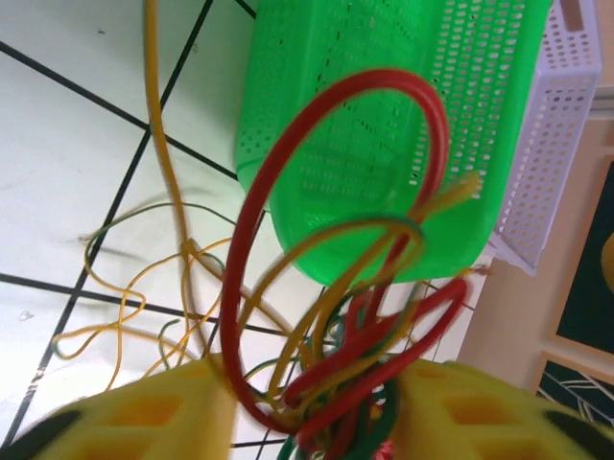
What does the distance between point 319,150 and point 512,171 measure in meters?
0.43

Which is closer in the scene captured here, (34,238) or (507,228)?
(34,238)

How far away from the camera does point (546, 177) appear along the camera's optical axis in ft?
1.84

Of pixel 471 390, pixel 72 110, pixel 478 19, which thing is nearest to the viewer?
pixel 471 390

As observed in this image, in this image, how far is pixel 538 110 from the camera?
0.60 meters

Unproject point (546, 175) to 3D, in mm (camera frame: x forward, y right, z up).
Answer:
(562, 361, 84)

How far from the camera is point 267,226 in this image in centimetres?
29.1

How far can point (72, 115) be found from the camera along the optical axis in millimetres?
189

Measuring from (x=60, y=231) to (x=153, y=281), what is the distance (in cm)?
6.0

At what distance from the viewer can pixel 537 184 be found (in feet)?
1.86

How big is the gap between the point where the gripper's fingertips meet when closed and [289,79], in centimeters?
12.1

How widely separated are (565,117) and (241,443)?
24.53 inches

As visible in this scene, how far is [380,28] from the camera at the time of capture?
0.33 metres

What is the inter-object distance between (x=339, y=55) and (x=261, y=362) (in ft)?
0.85

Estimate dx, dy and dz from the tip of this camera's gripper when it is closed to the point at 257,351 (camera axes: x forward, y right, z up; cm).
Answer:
(21.8, -4.1, -6.4)

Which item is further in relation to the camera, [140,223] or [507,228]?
[507,228]

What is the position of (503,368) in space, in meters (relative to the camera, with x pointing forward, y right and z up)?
(0.630, 0.332, -0.229)

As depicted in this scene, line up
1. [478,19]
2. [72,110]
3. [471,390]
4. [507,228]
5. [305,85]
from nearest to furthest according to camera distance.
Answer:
[471,390] → [305,85] → [72,110] → [478,19] → [507,228]

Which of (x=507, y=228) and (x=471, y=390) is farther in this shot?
(x=507, y=228)

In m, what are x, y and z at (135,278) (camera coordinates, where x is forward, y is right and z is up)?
(0.229, -0.103, -0.028)

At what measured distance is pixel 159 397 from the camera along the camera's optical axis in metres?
0.07

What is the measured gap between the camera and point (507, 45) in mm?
333

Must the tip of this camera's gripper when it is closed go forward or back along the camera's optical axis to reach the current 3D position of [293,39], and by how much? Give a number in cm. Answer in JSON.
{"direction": "forward", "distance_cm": 6.6}

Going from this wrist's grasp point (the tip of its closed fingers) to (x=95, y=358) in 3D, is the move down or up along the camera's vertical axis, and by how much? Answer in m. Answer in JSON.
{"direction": "down", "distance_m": 0.041}

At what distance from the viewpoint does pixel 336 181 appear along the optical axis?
32.8 cm

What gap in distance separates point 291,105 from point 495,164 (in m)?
0.25

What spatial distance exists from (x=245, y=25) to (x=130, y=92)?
0.09 meters
